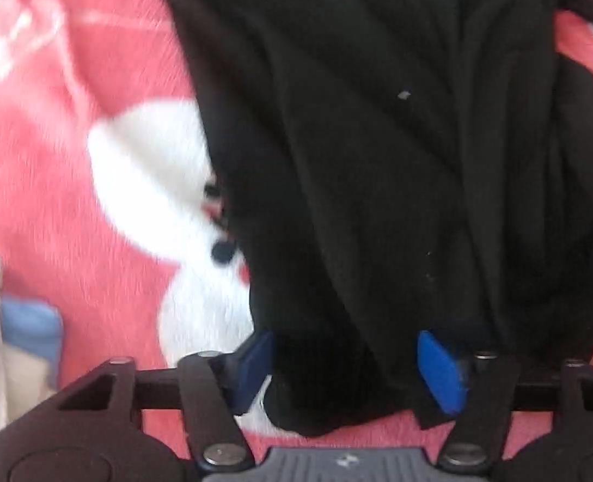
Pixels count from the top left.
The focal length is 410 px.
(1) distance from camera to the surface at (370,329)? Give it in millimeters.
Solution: It's about 174mm away.
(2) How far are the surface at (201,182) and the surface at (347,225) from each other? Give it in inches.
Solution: It comes to 3.1in.
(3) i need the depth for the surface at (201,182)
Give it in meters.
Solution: 0.204m from the camera.
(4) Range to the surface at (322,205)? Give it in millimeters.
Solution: It's 189mm away.
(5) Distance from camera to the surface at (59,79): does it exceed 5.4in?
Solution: yes
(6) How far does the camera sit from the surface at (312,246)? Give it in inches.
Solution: Close to 7.4in.
